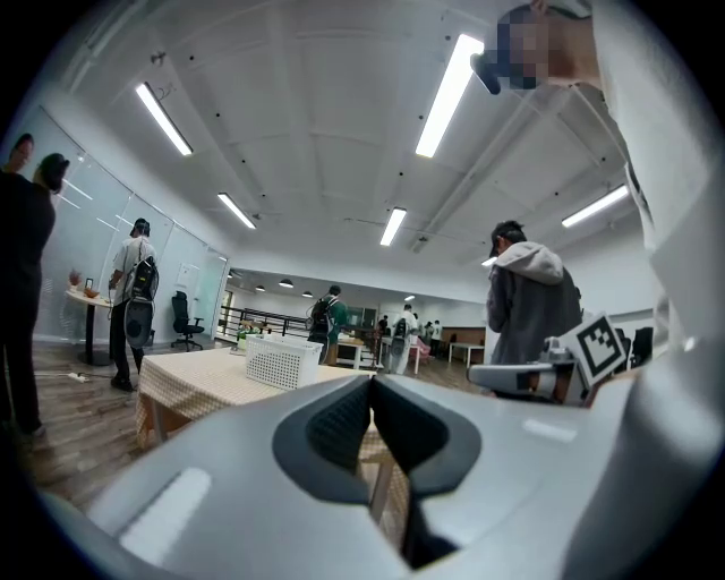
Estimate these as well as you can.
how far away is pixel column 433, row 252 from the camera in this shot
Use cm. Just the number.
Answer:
479.0
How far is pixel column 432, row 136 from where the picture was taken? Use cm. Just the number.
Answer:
120.0
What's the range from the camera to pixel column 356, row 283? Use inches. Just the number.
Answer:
173.2
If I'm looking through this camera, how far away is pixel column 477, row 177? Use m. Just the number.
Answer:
2.087
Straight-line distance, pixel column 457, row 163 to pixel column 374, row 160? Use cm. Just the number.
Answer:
131.1
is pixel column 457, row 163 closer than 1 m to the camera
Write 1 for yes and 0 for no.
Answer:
0
